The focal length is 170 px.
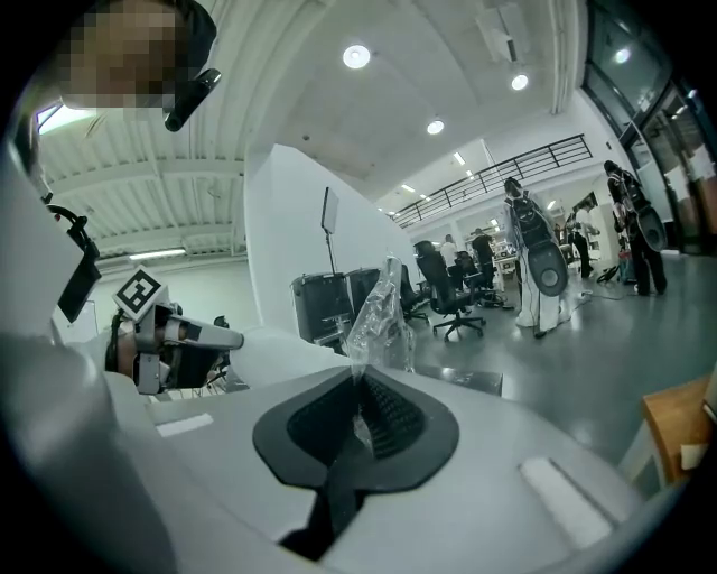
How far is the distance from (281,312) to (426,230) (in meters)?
5.807

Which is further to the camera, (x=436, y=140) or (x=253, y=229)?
(x=436, y=140)

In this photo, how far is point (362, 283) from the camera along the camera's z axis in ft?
7.174

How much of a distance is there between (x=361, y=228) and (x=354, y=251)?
61.3cm

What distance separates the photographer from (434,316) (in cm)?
270.8

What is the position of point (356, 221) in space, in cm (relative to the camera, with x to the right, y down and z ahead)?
(-7.6, -116.8, 309.3)

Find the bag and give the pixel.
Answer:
(379, 320)

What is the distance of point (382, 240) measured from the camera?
353.6 centimetres

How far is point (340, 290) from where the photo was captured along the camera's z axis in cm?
174.1

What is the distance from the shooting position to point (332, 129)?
401.4cm

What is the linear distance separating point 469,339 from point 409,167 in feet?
22.010

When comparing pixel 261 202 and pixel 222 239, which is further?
pixel 222 239

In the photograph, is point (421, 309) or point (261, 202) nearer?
point (261, 202)

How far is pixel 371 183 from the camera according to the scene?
690.7 centimetres

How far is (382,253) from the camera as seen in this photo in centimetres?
339.7

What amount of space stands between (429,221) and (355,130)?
152.09 inches

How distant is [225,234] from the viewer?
2842 millimetres

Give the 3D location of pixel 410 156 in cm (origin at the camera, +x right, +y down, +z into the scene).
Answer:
(190.4, -485.1, 545.7)
